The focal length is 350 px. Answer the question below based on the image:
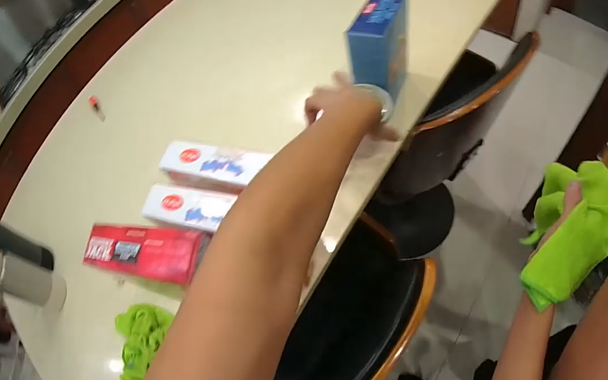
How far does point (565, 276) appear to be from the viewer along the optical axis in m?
0.256

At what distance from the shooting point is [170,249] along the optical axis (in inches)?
11.78

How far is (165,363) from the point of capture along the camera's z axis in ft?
0.514

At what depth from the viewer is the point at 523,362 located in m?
0.272

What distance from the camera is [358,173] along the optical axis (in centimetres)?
52.6

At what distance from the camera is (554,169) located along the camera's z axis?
0.360m

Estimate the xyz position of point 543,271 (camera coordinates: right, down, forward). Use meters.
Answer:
(0.222, 0.073, 0.263)

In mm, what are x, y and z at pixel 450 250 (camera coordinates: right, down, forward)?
(577, 237, 1274)

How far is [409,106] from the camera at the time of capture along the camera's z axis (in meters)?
0.575

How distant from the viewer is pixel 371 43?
0.441m

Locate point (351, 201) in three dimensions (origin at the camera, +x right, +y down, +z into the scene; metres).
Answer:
(0.071, 0.017, 0.512)

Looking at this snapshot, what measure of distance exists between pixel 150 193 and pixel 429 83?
50.8 cm

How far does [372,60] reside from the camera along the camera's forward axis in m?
0.456
